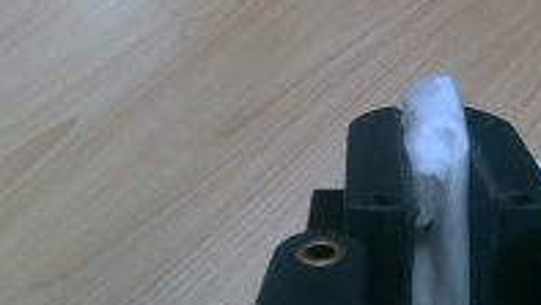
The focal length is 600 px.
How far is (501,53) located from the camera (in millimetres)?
287

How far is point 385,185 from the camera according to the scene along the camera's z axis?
8.3cm

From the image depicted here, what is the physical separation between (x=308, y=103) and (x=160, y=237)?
8.8cm

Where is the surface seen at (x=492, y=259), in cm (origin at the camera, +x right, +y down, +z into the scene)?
(3.0, 1.4, 7.6)

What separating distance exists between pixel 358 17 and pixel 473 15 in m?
0.06

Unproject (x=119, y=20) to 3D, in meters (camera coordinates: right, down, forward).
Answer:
(-0.073, -0.066, 0.306)

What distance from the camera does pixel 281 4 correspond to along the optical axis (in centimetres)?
31.1

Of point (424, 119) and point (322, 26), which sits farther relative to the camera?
point (322, 26)

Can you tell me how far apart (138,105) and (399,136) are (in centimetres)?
19.3

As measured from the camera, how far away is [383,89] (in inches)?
10.89

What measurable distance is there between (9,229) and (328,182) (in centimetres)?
12.3

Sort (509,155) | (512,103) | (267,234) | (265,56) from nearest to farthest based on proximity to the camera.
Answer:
1. (509,155)
2. (267,234)
3. (512,103)
4. (265,56)

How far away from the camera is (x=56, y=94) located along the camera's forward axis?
0.28m

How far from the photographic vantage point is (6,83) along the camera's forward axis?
0.28 metres

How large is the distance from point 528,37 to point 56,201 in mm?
235

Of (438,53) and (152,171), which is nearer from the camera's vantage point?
(152,171)

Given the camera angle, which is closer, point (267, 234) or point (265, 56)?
point (267, 234)

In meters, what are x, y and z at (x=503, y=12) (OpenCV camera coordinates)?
(0.126, -0.076, 0.304)

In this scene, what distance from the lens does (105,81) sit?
0.932 feet

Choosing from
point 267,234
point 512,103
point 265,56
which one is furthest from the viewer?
point 265,56

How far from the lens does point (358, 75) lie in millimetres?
281

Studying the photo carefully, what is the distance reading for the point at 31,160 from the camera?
10.29 inches
